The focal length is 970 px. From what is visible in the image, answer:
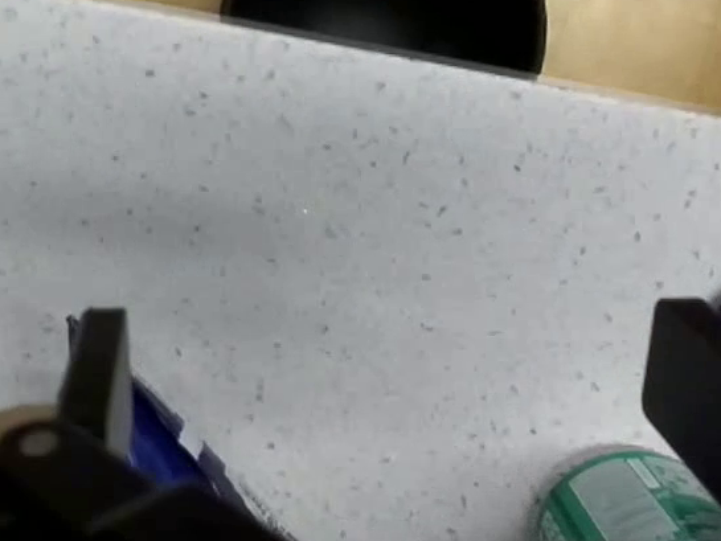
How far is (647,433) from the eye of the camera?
12.92 inches

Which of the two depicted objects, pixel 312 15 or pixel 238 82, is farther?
pixel 312 15

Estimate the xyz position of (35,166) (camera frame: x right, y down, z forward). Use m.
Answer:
(-0.095, -0.031, 0.272)

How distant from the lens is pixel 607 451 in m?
0.33

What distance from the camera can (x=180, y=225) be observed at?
284 millimetres

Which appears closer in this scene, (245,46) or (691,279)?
(245,46)

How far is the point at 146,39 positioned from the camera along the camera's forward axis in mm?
265

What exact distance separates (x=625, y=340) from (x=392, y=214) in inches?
3.32

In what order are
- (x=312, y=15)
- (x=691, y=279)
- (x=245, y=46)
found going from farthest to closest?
(x=312, y=15), (x=691, y=279), (x=245, y=46)

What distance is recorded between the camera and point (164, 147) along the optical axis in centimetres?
27.5

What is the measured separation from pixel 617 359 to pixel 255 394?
4.43 inches

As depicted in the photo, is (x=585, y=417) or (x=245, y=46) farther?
(x=585, y=417)

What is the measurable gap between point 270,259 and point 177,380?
0.160 ft

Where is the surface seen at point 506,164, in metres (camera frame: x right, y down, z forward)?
(0.041, -0.031, 0.292)

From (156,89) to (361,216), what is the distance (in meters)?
0.07

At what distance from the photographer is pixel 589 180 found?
11.73 inches

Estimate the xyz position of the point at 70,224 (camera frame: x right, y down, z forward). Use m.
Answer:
(-0.086, -0.014, 0.279)

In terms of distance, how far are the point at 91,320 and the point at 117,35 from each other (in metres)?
0.14

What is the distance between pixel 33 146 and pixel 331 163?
0.285 ft

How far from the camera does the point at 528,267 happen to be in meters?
0.30

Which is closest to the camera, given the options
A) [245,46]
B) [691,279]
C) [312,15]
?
[245,46]

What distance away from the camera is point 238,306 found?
29.5 centimetres

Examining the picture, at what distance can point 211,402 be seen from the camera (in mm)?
304
